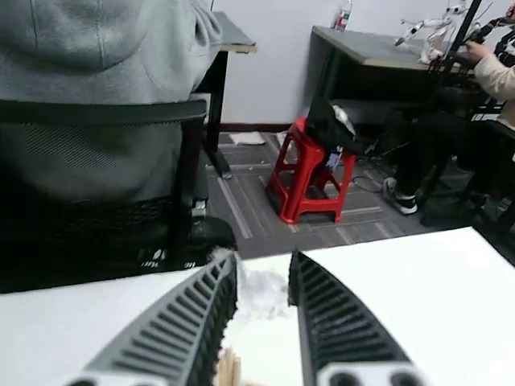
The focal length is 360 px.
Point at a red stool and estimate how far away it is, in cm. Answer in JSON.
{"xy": [295, 204], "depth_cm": 171.3}
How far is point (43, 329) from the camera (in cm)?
39.9
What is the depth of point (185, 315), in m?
0.095
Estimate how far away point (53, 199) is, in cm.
64.9
